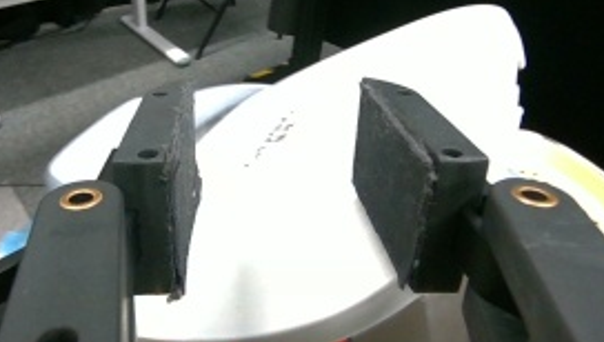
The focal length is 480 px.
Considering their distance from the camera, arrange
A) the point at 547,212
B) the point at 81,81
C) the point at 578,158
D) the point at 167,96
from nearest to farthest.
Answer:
the point at 547,212
the point at 167,96
the point at 578,158
the point at 81,81

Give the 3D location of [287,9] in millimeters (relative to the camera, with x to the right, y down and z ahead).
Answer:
(-56, -599, 1761)

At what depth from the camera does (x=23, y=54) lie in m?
1.895

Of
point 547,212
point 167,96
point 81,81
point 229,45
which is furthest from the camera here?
point 229,45

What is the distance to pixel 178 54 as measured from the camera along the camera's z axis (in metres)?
2.015

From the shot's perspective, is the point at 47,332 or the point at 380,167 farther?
the point at 380,167

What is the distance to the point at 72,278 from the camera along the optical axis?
5.7 cm

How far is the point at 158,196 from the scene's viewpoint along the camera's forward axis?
7.9cm

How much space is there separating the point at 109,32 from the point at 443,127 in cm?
234.2

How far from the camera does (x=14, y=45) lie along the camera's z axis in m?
1.935

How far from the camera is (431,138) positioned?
0.287 ft

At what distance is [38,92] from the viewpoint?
171.0cm

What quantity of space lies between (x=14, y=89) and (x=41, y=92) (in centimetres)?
10.6

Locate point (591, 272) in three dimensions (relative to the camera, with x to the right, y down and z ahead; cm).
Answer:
(3.5, 1.2, 6.5)

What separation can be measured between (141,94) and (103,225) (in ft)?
6.101

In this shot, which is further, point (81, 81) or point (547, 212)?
point (81, 81)

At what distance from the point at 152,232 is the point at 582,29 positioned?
50.09 inches

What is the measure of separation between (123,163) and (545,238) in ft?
0.208

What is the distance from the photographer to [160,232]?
3.20 inches

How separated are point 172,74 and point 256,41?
1.574 ft

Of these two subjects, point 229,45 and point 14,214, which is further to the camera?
point 229,45

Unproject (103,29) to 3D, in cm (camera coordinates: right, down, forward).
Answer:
(-94.0, -66.6, 214.5)

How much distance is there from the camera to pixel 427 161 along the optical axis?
0.083 metres
